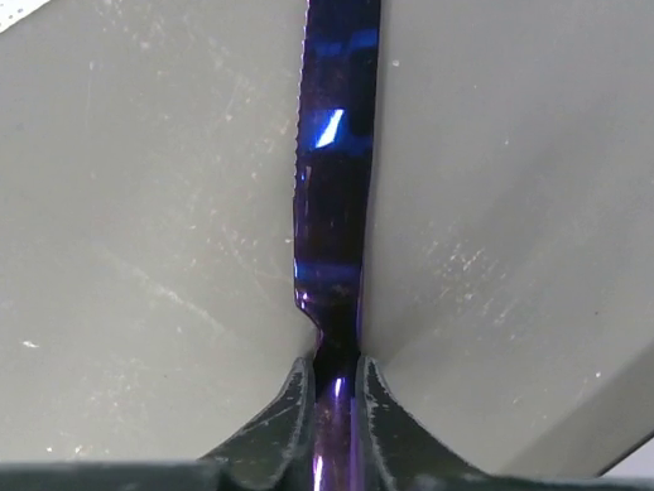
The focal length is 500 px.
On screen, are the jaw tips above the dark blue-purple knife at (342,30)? No.
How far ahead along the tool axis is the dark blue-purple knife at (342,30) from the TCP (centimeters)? Looking down the gripper's axis, the fingertips are behind the dark blue-purple knife at (342,30) by 3.4cm.
